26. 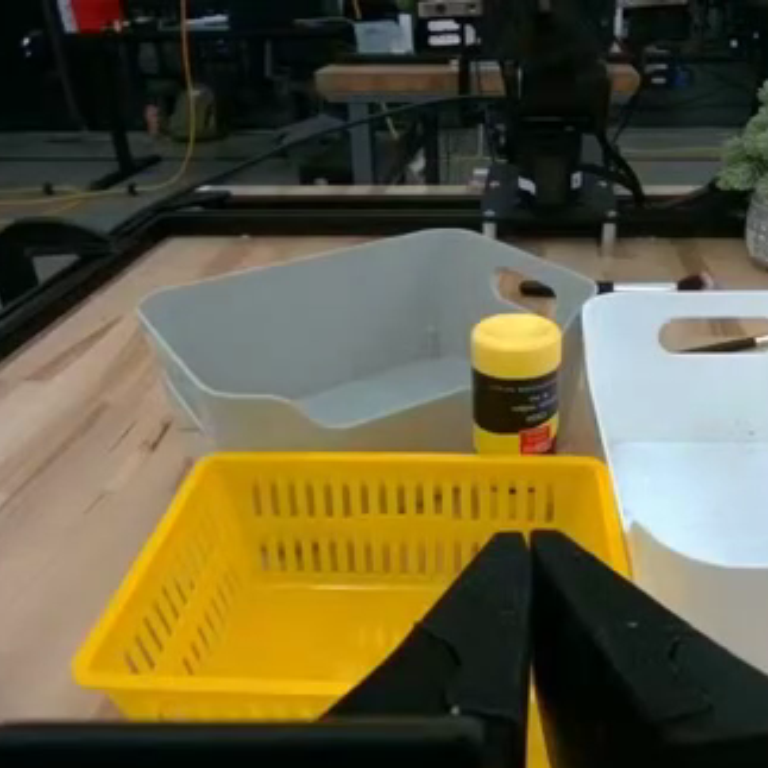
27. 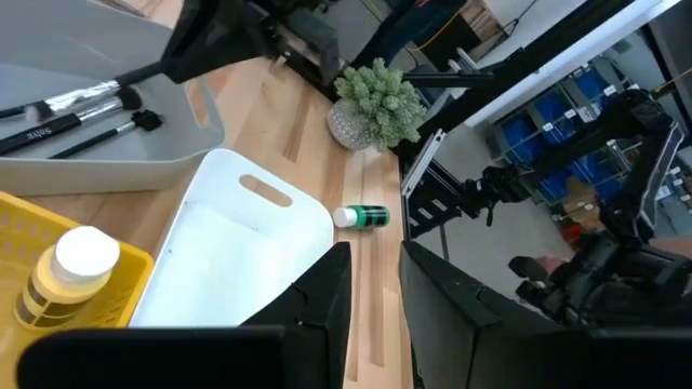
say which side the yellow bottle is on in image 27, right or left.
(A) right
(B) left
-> B
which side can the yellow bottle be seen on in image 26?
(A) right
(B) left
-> A
